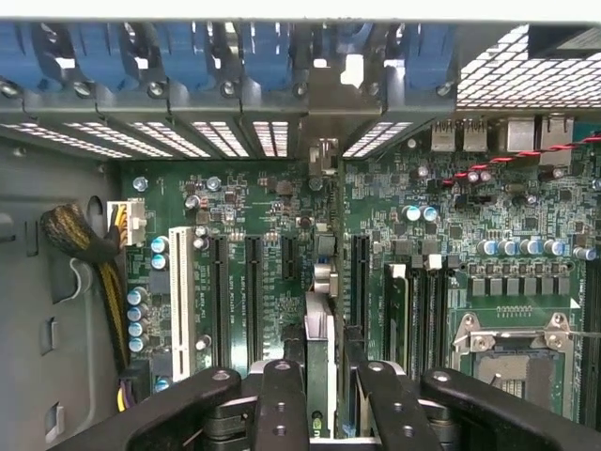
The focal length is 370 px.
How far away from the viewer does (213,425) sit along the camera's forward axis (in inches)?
3.66

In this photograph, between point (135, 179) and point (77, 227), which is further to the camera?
point (135, 179)

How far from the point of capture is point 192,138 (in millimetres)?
145

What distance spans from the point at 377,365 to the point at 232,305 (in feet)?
0.40

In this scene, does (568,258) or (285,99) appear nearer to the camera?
(285,99)

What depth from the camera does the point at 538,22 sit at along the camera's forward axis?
65mm

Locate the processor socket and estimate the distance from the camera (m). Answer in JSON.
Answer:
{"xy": [511, 342], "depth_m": 0.222}

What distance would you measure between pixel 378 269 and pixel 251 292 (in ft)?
0.25

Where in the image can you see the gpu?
[319,325]

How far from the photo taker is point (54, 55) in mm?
95

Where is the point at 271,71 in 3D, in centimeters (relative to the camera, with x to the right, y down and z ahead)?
(-0.7, -4.0, 9.4)

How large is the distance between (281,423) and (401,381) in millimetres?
42

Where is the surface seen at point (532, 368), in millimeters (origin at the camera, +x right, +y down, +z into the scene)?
(142, 85, 223)

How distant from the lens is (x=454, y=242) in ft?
0.72

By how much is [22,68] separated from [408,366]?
22.3cm

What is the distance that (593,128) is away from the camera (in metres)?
0.21

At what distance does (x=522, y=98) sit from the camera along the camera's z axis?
0.16 metres

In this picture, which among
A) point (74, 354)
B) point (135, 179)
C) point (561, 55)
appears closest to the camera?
point (561, 55)

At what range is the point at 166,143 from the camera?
0.15 meters
